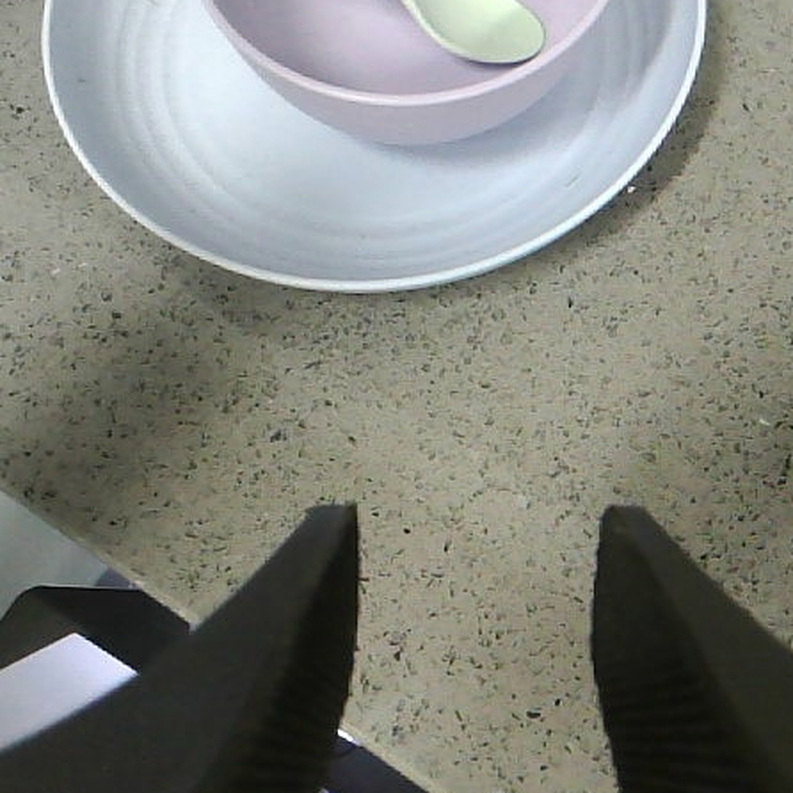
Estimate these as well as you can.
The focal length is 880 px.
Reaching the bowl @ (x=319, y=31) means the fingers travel 0.057 metres to the left, 0.066 metres up and 0.236 metres forward.
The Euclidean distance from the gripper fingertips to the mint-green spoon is 0.246 metres.
